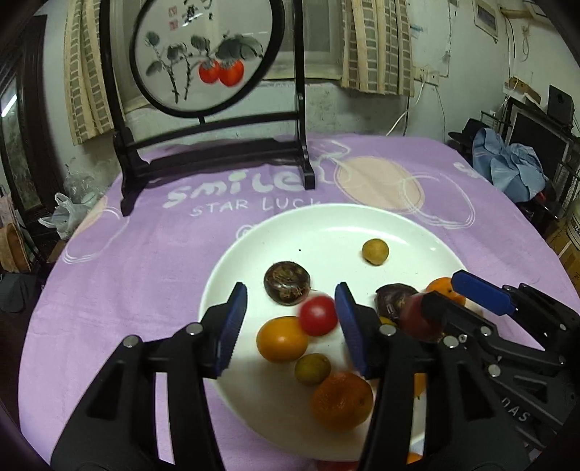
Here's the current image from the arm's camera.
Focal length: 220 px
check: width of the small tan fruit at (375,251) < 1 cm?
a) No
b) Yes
a
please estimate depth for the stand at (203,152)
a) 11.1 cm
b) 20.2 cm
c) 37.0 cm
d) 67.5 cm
c
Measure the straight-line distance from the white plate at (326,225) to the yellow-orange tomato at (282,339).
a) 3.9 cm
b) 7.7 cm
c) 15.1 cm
c
